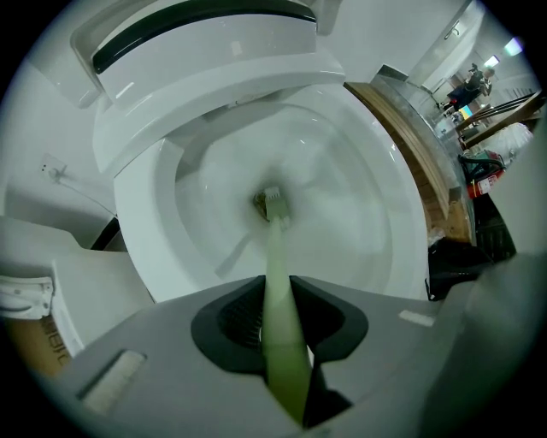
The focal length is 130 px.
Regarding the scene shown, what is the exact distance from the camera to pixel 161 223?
0.325ft

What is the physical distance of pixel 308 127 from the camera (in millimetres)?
224

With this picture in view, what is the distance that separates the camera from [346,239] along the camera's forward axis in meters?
0.231

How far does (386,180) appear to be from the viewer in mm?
150

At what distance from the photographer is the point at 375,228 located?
18.3 centimetres

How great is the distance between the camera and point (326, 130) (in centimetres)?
20.4

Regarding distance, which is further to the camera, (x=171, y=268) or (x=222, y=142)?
(x=222, y=142)

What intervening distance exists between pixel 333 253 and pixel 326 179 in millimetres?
153

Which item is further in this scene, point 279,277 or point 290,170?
point 290,170

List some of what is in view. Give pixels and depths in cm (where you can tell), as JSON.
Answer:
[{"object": "pale green plastic toilet brush", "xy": [274, 243]}, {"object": "white ceramic toilet bowl", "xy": [376, 230], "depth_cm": 18.1}]

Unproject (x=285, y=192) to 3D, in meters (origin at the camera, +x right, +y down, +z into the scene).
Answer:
(0.022, -0.060, 0.321)

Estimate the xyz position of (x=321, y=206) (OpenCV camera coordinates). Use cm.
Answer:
(9.9, -2.0, 27.2)

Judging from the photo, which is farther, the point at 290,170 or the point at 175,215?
the point at 290,170

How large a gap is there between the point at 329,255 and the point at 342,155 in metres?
0.194

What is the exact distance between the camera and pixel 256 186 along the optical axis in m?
0.315

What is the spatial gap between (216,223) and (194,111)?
17.4 cm

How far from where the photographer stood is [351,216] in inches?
9.01

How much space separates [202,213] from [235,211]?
8.0 centimetres
